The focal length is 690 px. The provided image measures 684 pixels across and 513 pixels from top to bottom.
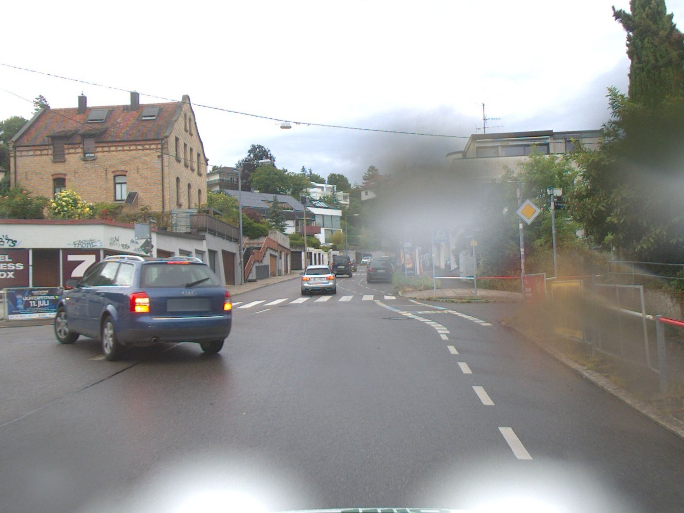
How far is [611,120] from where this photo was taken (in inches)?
538

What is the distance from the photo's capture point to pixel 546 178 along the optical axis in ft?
113

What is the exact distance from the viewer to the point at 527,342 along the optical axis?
514 inches

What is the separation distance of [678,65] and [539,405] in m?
4.62

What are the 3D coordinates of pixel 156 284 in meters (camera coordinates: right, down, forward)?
(-2.52, 0.37, 9.47)

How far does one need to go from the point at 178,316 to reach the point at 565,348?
6164mm

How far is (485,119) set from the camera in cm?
5214

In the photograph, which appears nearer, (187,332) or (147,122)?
(187,332)

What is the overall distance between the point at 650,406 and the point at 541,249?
27.1m

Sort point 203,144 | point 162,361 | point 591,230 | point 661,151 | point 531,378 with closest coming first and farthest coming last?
point 531,378
point 162,361
point 661,151
point 591,230
point 203,144

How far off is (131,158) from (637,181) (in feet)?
149

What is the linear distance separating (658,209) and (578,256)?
22417mm

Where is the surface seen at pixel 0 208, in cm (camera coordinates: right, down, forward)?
(-1792, -239, 3668)

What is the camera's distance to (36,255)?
27.2 m

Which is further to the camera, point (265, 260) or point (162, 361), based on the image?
point (265, 260)

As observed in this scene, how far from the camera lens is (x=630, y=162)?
38.5ft

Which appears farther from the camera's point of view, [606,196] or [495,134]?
[495,134]

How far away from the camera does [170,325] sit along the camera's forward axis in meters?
9.30

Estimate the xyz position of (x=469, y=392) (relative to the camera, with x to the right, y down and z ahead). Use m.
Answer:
(1.45, 1.48, 7.84)

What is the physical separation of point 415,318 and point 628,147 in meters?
6.75

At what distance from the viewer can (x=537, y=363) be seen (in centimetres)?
1021

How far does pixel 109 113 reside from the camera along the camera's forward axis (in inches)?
2225

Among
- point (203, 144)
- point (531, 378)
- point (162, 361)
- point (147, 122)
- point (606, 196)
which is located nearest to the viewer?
point (531, 378)
